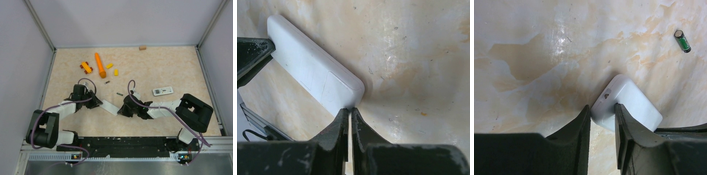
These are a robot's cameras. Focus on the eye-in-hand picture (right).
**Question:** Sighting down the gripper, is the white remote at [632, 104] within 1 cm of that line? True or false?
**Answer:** false

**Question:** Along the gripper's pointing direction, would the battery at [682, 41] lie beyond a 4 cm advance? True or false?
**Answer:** true

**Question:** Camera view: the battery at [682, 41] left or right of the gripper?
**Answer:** The answer is right.

